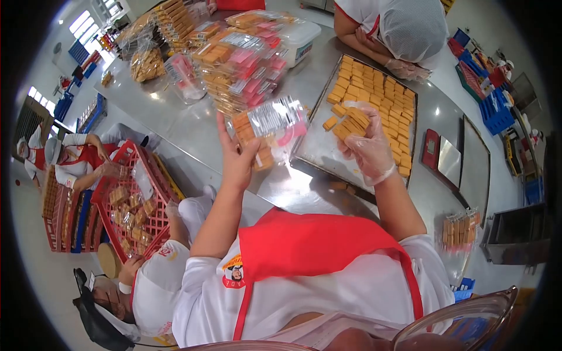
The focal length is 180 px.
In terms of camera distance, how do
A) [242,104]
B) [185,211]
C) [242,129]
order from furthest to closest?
1. [185,211]
2. [242,104]
3. [242,129]

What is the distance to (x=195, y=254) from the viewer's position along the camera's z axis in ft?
1.039

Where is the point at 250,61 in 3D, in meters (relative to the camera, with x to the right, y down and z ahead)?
(-0.068, -0.231, 0.299)

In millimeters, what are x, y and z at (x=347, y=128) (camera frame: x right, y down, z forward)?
(96, -75, 256)

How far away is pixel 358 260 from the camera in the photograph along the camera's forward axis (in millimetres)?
204

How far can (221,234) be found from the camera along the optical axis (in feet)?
1.019

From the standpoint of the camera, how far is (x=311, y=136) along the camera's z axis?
1.409 feet

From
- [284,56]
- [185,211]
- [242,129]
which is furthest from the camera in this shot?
[185,211]

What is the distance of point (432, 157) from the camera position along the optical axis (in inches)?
16.90

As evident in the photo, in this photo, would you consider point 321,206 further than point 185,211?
No

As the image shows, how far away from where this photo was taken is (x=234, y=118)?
0.956 feet

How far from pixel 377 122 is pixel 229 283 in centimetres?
32.1

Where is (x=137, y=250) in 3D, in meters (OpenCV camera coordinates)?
(-0.933, 0.465, 0.772)

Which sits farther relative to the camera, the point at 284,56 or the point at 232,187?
the point at 284,56

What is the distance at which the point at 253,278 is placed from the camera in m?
0.202

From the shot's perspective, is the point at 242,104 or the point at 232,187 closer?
the point at 232,187

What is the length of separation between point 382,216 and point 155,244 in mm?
1030

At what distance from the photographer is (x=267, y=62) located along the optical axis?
36.9 centimetres

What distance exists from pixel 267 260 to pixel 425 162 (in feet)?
1.759

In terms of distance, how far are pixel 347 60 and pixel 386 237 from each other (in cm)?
55.2

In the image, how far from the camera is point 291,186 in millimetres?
438

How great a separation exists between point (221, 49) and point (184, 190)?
1167 millimetres

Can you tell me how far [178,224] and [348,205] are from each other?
0.705 meters
